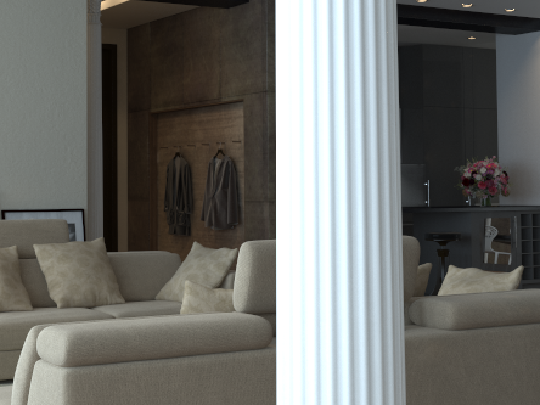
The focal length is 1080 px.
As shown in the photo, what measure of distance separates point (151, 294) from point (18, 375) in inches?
147

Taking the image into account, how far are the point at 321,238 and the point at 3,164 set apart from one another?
289 inches

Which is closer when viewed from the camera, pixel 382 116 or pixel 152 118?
pixel 382 116

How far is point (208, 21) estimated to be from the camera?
35.1ft

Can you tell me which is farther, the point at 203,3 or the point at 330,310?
the point at 203,3

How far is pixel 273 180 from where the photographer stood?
9.85 m

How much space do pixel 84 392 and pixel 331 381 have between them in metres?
1.99

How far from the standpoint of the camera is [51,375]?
3342mm

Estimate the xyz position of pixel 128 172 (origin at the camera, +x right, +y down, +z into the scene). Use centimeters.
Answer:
(-162, -35, 1225)

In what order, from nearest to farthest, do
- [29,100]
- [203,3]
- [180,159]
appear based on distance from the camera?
1. [29,100]
2. [203,3]
3. [180,159]

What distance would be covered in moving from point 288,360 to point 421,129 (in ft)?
41.3

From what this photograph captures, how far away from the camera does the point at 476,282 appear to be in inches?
200

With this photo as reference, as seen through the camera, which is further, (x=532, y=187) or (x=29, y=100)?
(x=532, y=187)

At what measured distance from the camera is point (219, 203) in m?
10.5

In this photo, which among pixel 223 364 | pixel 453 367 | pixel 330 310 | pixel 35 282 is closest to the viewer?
pixel 330 310

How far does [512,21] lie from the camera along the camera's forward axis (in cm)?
1193

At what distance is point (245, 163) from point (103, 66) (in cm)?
289

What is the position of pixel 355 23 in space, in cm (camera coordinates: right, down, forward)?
(11, -24, 144)

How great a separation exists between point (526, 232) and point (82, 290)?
20.8 feet

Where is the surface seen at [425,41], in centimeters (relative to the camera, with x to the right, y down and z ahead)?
(197, -204, 1372)

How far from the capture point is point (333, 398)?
4.73 feet

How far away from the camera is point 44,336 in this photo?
3.42 meters

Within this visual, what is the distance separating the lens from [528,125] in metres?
12.4
